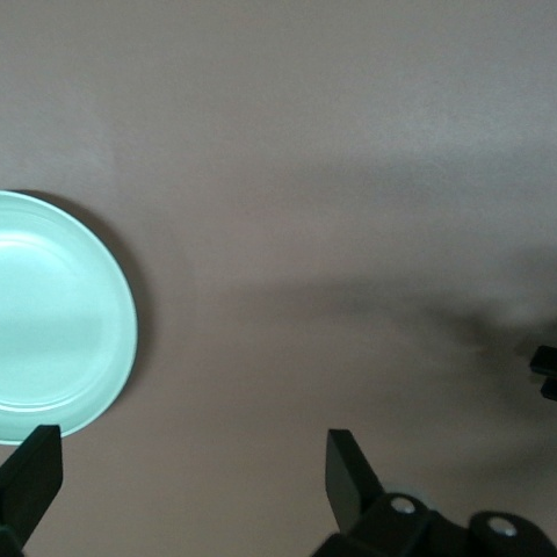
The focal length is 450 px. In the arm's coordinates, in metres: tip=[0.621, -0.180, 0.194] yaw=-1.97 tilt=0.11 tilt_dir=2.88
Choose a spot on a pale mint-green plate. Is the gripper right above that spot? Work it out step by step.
Pale mint-green plate: pixel (1, 316)
Spot straight below the gripper: (206, 312)
Offset right in the picture ≈ -0.161 m
Offset up in the picture ≈ 0.001 m
Picture right, in the arm's axes = (cos(yaw), sin(yaw)) = (cos(-1.97), sin(-1.97)) = (-0.389, -0.921)
Picture up, in the arm's axes = (-sin(yaw), cos(yaw)) = (0.921, -0.389)
Move = offset right × picture right + offset up × picture up = -0.161 × (-0.389, -0.921) + 0.001 × (0.921, -0.389) = (0.064, 0.148) m
Target = tip + move = (0.621, -0.180) + (0.064, 0.148) = (0.685, -0.032) m
Length of the move = √(0.064² + 0.148²) = 0.161 m
Lined up (within 0.02 m)? 0.161 ≥ 0.02, so no
